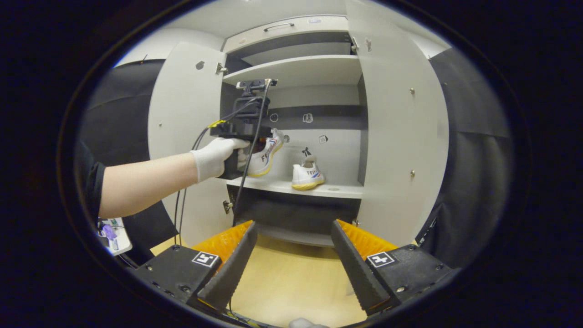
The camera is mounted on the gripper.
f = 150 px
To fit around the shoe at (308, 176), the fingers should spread 3.3 inches.
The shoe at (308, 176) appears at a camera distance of 16.4 inches.
